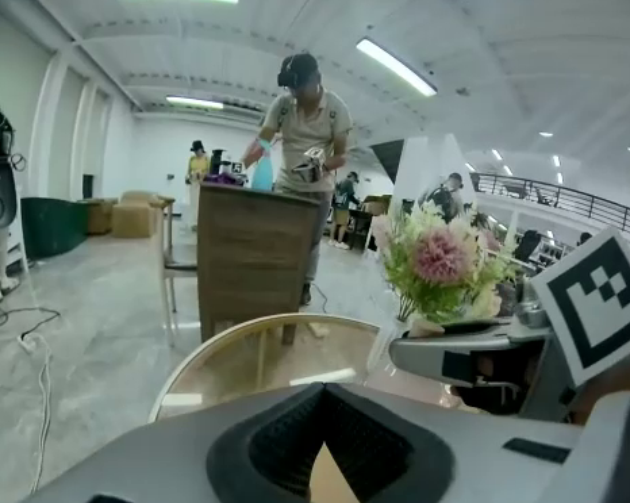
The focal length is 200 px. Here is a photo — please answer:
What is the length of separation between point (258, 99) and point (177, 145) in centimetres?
218.2

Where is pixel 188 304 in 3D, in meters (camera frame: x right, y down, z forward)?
(-0.850, 0.336, 1.209)

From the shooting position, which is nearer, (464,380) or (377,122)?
(464,380)

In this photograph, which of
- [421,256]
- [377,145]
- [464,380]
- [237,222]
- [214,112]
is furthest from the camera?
[377,145]

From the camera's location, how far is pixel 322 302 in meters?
1.64

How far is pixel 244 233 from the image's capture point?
75.7 centimetres

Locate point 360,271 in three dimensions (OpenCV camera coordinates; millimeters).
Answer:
(642, 271, 2826)

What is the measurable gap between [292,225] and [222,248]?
291 mm

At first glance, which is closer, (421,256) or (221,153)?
(421,256)

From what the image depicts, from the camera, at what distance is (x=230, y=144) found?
4517 millimetres

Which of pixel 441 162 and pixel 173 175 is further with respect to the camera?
pixel 173 175

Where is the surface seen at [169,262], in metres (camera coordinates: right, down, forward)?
(-0.632, 0.034, 0.785)

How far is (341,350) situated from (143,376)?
0.83 m

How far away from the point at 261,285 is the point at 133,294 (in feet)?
3.69

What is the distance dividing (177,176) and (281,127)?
173.85 inches

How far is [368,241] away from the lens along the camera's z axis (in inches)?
153.68

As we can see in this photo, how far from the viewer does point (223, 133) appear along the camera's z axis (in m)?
4.39

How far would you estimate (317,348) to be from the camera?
19.68 inches

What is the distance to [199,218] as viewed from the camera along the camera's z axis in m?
0.67

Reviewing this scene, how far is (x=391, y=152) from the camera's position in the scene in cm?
464.0

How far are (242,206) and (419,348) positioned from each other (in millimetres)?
728

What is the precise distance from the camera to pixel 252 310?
85.5 cm

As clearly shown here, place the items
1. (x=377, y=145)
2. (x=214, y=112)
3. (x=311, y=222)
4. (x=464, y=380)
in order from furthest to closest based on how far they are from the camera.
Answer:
1. (x=377, y=145)
2. (x=214, y=112)
3. (x=311, y=222)
4. (x=464, y=380)
